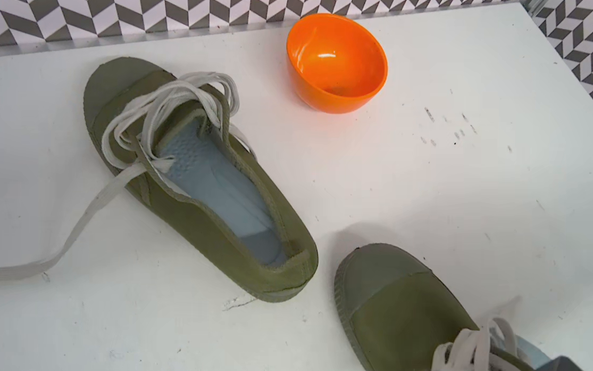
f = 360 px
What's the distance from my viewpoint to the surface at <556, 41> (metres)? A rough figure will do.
0.67

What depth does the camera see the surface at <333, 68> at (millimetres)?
439

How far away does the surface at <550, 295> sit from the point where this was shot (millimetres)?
403

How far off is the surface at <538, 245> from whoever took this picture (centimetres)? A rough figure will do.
43

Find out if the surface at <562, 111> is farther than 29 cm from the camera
yes

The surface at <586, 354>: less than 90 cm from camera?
yes

